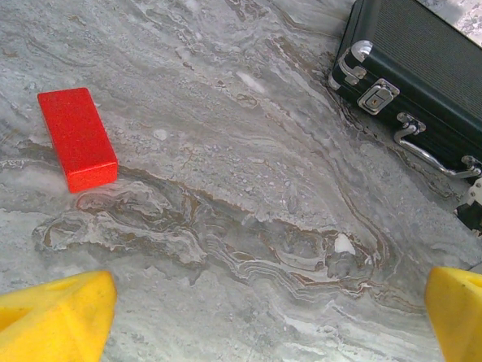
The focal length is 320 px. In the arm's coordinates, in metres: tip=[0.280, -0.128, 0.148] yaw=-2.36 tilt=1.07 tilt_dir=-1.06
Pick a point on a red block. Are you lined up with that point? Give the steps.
Red block: at (78, 134)
Where the gripper would land, going straight down: (175, 327)
Error right in the picture ≈ -0.082 m
Error up in the picture ≈ 0.100 m
Picture right, in the arm's axes = (cos(yaw), sin(yaw)) = (cos(-2.36), sin(-2.36)) = (-0.710, -0.704)
Picture up, in the arm's axes = (-sin(yaw), cos(yaw)) = (0.704, -0.710)
Move = error right × picture right + error up × picture up = -0.082 × (-0.710, -0.704) + 0.100 × (0.704, -0.710) = (0.129, -0.013) m
Target = tip + move = (0.280, -0.128) + (0.129, -0.013) = (0.409, -0.141) m
Length of the move = √(0.129² + (-0.013)²) = 0.130 m
Lined up (within 0.02 m)? 0.130 ≥ 0.02, so no
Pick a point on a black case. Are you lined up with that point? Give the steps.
Black case: at (409, 68)
Where the gripper would land, going straight down: (175, 327)
Error right in the picture ≈ 0.186 m
Error up in the picture ≈ 0.241 m
Picture right, in the arm's axes = (cos(yaw), sin(yaw)) = (cos(-2.36), sin(-2.36)) = (-0.710, -0.704)
Picture up, in the arm's axes = (-sin(yaw), cos(yaw)) = (0.704, -0.710)
Move = error right × picture right + error up × picture up = 0.186 × (-0.710, -0.704) + 0.241 × (0.704, -0.710) = (0.038, -0.302) m
Target = tip + move = (0.280, -0.128) + (0.038, -0.302) = (0.318, -0.430) m
Length of the move = √(0.038² + (-0.302)²) = 0.304 m
Lined up (within 0.02 m)? 0.304 ≥ 0.02, so no
